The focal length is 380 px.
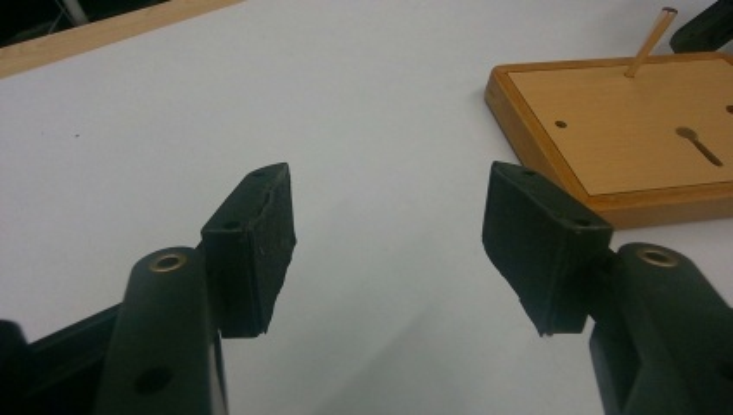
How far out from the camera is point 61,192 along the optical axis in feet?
0.66

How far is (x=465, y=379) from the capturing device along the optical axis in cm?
14.8

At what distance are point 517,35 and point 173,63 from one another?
0.917 feet

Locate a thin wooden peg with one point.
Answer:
(649, 42)

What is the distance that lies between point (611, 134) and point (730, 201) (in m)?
0.06

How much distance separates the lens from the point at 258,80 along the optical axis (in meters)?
0.27

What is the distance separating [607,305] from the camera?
71mm

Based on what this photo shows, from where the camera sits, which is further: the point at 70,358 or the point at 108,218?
the point at 108,218

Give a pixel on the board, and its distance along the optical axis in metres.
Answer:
(623, 137), 0.206 metres

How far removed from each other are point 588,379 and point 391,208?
0.376 ft

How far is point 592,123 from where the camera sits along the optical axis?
214 millimetres

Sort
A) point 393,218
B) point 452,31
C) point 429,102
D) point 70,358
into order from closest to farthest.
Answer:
point 70,358, point 393,218, point 429,102, point 452,31

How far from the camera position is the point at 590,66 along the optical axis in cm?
25.1

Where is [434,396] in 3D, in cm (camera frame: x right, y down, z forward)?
(2.6, 7.3, 14.4)

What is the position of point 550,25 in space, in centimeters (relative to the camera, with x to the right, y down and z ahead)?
(16.4, -16.3, 33.3)

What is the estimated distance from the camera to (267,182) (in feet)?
0.32

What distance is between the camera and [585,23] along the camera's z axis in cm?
33.6

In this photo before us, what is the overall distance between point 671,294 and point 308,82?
25.0 cm

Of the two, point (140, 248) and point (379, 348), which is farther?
point (140, 248)
